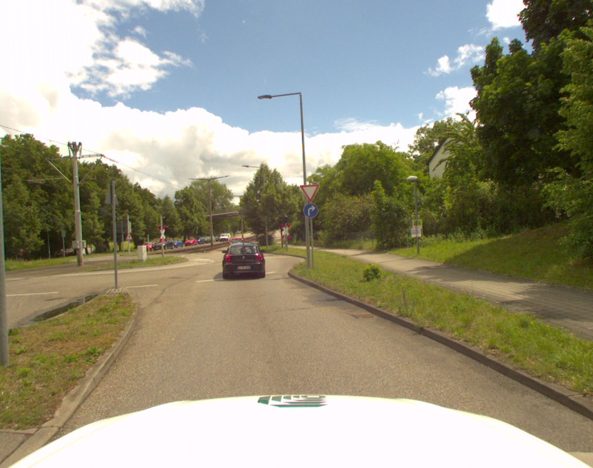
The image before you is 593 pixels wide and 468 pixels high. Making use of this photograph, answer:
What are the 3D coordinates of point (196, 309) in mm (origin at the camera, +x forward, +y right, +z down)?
(9646, -2335, 1729)

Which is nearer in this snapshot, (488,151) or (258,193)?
(488,151)

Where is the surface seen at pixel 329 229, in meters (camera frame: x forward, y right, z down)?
(43.13, 3.34, -0.42)

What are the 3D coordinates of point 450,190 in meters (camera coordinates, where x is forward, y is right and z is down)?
(30.78, 11.20, -3.13)

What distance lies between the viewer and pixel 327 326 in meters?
7.35

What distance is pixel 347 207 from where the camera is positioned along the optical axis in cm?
3561

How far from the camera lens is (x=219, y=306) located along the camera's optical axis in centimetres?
997

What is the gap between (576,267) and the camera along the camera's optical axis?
10.7 m

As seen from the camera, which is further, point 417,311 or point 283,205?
point 283,205

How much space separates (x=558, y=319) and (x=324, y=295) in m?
5.68

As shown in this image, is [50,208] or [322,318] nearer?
[322,318]

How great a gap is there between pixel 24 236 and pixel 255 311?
39711 millimetres

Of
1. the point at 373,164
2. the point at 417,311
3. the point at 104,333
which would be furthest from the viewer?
the point at 373,164

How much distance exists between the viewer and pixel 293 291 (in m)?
12.2

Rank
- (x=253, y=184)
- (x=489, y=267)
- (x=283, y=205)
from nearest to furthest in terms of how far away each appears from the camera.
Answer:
1. (x=489, y=267)
2. (x=283, y=205)
3. (x=253, y=184)

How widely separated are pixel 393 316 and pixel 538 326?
2.50 meters

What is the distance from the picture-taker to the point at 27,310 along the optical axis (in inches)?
392

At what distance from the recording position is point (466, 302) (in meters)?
7.59

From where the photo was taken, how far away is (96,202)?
164 ft

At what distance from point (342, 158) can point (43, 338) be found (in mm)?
42590

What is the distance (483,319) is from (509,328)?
87 cm

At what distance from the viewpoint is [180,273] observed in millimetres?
19770

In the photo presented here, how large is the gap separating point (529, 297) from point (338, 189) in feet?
115
